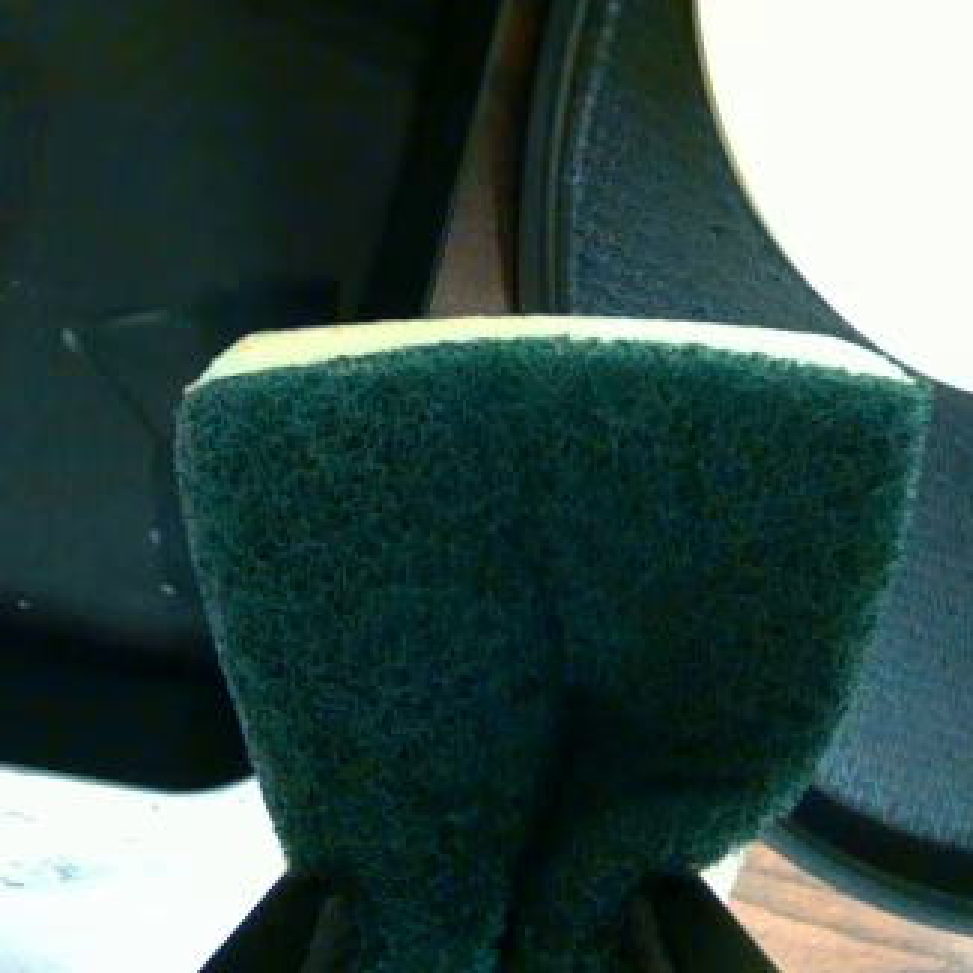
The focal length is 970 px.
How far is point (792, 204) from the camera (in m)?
0.20
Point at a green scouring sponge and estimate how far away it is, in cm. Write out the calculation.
Position in the image: (547, 517)
Opposite edges: (234, 693), (846, 693)
Size in the image = 846 − 234 = 612 px
Real size ≈ 5.0 cm
Distance = focal length × real size ÷ size in the image = 970 × 5.0 ÷ 612 = 7.9 cm
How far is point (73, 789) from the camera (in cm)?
21.9
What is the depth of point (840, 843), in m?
0.25
